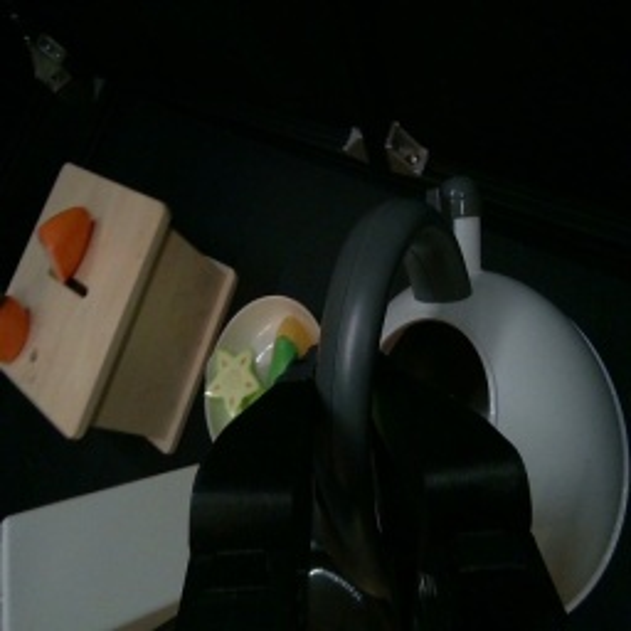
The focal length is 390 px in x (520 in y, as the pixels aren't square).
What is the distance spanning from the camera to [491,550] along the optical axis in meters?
0.069

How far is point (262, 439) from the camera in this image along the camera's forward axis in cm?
8.4

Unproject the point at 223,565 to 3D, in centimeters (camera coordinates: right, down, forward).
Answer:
(-1.7, 3.4, 6.9)

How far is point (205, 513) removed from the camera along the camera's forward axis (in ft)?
0.232

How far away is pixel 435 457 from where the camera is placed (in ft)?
0.247

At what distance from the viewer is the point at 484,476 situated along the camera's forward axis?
7.2 centimetres

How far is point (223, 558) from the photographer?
0.070 m

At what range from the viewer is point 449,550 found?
7.0 centimetres

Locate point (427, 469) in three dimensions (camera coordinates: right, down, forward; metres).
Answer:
(0.021, 0.022, 0.073)

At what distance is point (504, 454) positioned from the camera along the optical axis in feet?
0.242

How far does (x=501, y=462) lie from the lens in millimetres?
73

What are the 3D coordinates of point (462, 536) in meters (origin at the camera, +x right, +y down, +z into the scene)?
(0.027, 0.031, 0.071)
